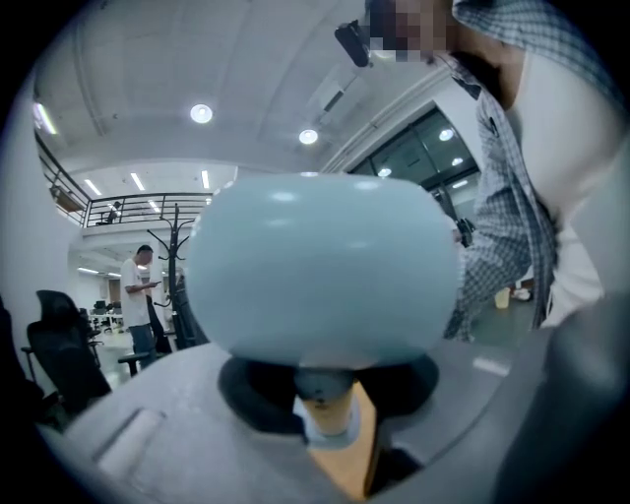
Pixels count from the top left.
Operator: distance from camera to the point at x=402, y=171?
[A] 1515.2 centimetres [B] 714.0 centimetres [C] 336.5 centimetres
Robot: [C] 336.5 centimetres
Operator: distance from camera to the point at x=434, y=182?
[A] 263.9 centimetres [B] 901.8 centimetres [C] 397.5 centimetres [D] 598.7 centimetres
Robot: [A] 263.9 centimetres
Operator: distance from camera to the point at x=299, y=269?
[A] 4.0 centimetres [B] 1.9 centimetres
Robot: [A] 4.0 centimetres
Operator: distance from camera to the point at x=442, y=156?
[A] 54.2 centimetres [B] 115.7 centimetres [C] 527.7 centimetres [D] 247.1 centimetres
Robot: [D] 247.1 centimetres
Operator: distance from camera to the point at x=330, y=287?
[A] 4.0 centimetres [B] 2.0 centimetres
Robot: [A] 4.0 centimetres
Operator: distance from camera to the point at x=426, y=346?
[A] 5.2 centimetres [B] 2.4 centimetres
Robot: [A] 5.2 centimetres
